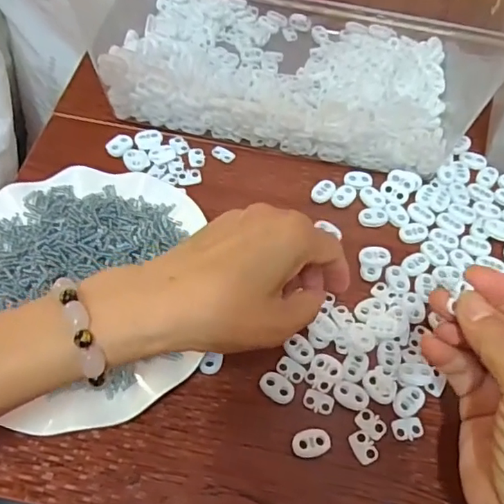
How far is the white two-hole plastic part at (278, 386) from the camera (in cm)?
33.3
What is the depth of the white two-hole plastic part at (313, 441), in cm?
31.7
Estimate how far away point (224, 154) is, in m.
0.43
